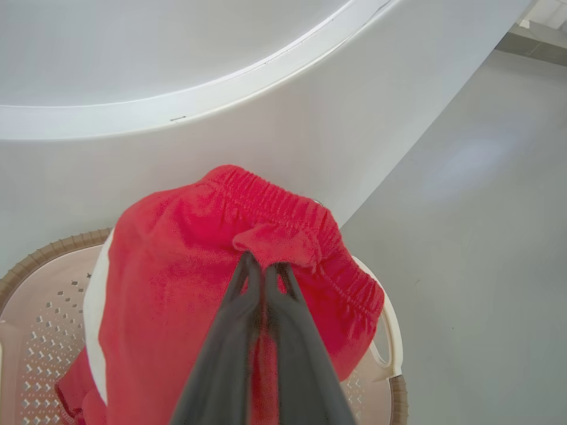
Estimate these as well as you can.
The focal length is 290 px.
Input: Is the gap between the camera and the red fabric at (172, 284) smaller than 6 cm?
Output: no
Input: Estimate the camera's range to point (500, 379). Reply in plain English.
Output: Approximately 38.1 cm.
Input: What's the camera depth reading for point (90, 133)? Reply in plain English.
Output: I'd estimate 16.4 cm.
